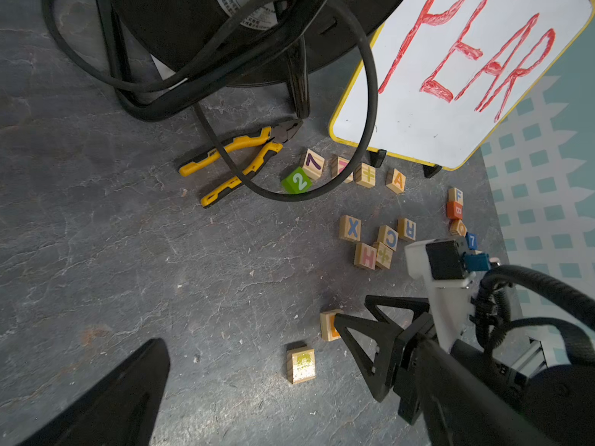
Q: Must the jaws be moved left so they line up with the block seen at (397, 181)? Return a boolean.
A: false
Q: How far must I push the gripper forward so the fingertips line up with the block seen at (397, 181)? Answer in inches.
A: Around 13.6 inches forward.
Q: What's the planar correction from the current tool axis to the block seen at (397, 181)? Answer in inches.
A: Move the gripper 7.2 inches right and 2.7 inches down.
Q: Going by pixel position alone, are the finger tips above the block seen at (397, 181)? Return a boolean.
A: False.
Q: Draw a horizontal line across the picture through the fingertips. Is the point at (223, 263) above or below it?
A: The point at (223, 263) appears above the fingertips in the picture.
